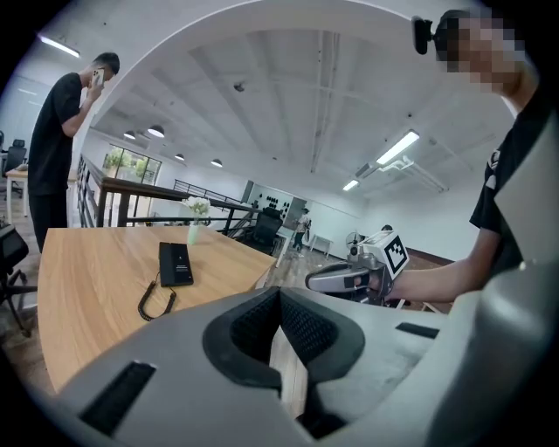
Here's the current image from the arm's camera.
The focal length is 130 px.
What depth does the camera see pixel (272, 251) at? Round it.
2.4 m.
Pixel (328, 221) — depth? Round it.
5.5 m.
Which is the more distant of pixel (207, 134) and pixel (182, 143)?
Pixel (182, 143).
What is the distance between the camera and pixel (258, 265)? Round it.
0.8 m.
So how far away from us is pixel (399, 191) in this picture? Round it.
3.2 m.
